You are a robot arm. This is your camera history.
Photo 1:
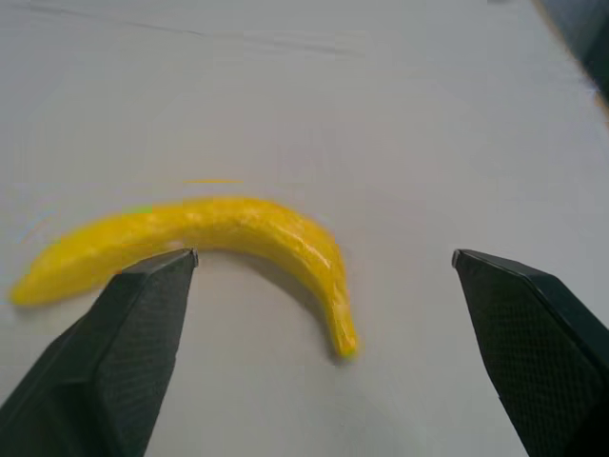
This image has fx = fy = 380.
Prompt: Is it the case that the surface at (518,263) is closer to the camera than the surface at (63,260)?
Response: yes

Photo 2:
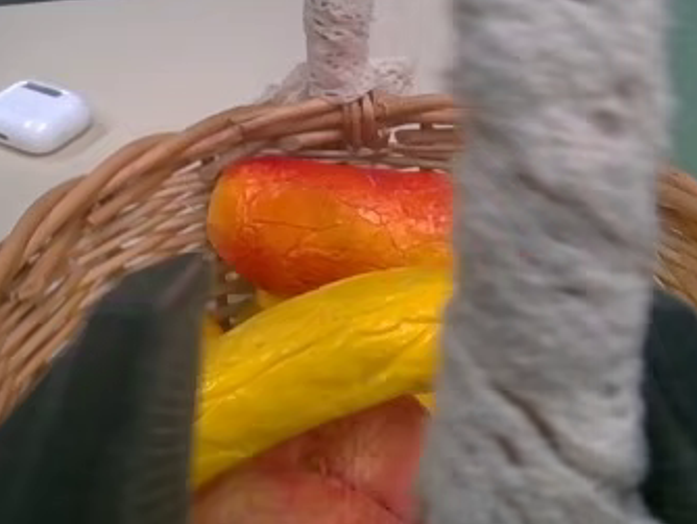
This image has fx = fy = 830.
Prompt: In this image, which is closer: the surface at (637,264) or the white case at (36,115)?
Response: In this photo, of the surface at (637,264) and the white case at (36,115), the one closer to the camera is the surface at (637,264).

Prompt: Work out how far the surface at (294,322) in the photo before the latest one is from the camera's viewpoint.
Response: Measured from the camera, the surface at (294,322) in the photo before the latest one is 17.8 centimetres away.

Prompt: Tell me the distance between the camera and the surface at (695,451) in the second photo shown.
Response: The estimated depth of the surface at (695,451) in the second photo shown from the camera is 6.7 centimetres.

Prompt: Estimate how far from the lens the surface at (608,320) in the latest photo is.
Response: The depth at the surface at (608,320) in the latest photo is 6.5 centimetres.

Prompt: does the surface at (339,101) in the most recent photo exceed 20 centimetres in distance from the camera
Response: yes

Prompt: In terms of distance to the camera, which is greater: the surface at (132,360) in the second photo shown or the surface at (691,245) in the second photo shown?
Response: Ranking the surface at (132,360) in the second photo shown and the surface at (691,245) in the second photo shown by depth, the farther comes out as the surface at (691,245) in the second photo shown.

